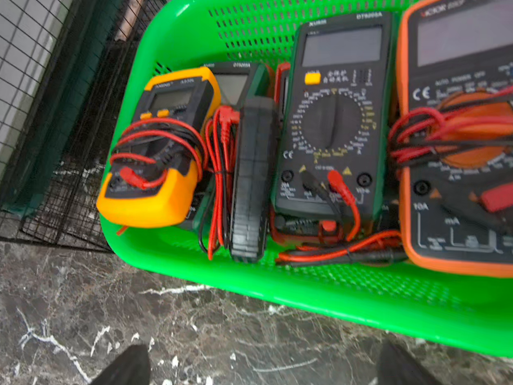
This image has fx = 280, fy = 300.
Q: distance from camera to the red plug at (503, 196)? Use a full sentence.
A: The red plug at (503, 196) sits 14.8 cm from the camera.
Q: Please work out how wide the black multimeter at (334, 129) is. Use a full sentence.
A: The black multimeter at (334, 129) measures 7.7 cm across.
Q: Which of these is closer to the viewer: the bright green basket or the black multimeter at (334, 129)? Use a full sentence.
A: Of the bright green basket and the black multimeter at (334, 129), the lower depth value goes to the black multimeter.
Q: Please, the length of the black multimeter at (334, 129)? Use a full sentence.
A: The overall length of the black multimeter at (334, 129) works out to 16.7 cm.
